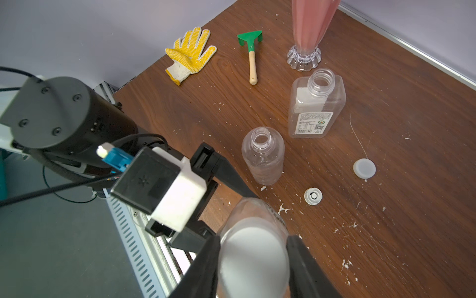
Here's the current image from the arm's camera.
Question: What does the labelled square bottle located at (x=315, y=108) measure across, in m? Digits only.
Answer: 0.095

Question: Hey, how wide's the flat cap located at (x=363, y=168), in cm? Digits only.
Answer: 4.8

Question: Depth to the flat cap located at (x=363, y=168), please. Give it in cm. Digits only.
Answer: 36.5

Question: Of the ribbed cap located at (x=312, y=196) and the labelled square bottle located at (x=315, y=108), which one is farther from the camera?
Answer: ribbed cap

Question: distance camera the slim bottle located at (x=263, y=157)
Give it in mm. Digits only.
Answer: 259

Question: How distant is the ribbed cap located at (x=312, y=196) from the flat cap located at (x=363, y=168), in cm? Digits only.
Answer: 12.9

